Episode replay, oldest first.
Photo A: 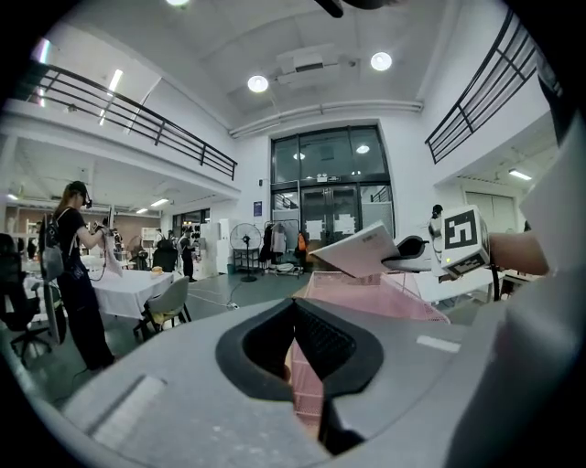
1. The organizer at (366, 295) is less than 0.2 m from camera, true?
No.
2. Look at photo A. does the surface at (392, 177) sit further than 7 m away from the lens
No.
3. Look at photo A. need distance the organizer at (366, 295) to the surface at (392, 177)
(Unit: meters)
3.86 m.
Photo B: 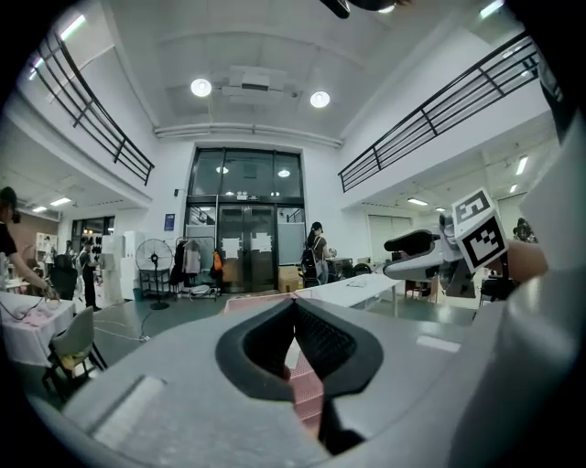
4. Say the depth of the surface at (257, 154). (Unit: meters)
4.07 m.
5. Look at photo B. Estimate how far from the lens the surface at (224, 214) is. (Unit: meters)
3.54 m.
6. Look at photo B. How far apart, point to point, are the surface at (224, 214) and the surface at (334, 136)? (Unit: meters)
4.59 m.
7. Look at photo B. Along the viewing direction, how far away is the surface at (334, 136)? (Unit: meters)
4.29 m.
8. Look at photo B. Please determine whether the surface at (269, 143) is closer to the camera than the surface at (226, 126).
No.
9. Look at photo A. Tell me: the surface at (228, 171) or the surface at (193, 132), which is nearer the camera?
The surface at (193, 132).
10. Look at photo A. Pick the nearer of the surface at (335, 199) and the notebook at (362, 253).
The notebook at (362, 253).
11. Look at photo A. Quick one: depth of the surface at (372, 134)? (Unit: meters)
3.28 m.
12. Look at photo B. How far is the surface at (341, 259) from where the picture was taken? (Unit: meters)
3.38 m.
